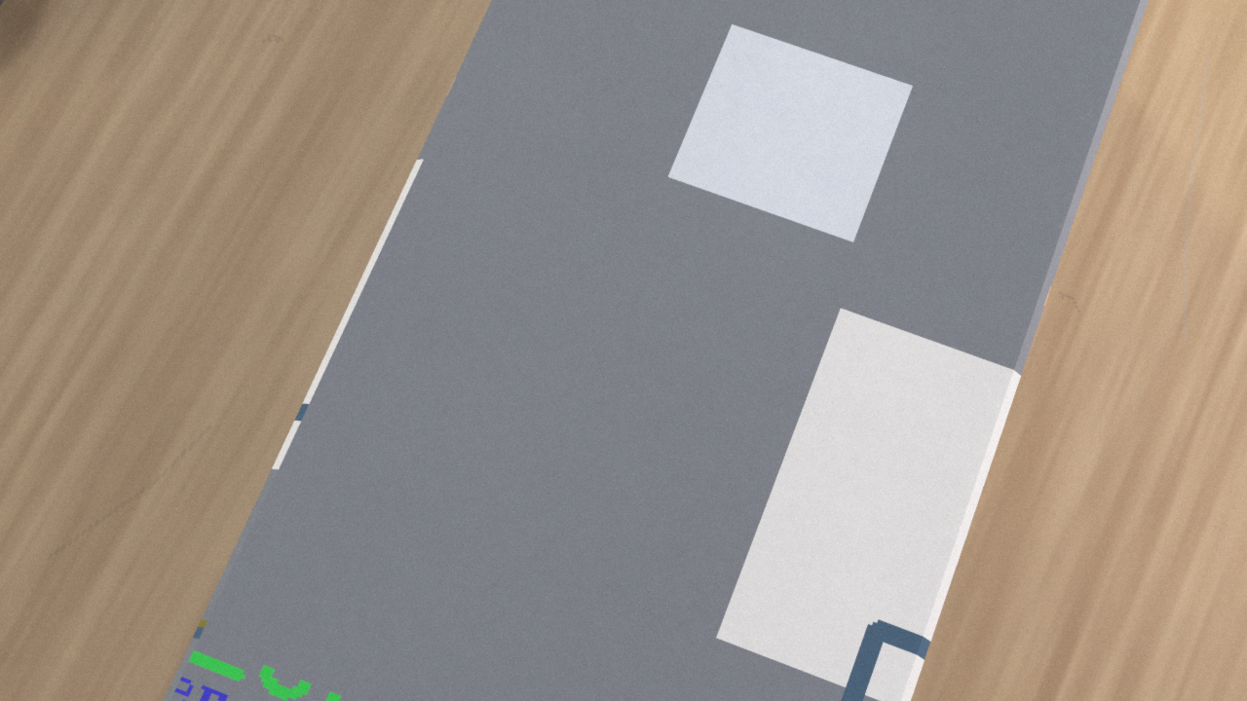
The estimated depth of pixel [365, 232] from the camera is 42.5 cm.
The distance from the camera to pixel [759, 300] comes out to 17.2 cm.
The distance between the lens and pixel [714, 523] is 16.5 cm.
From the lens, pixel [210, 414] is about 41.1 cm away.
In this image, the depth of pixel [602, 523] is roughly 16.5 cm.
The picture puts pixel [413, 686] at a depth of 16.0 cm.
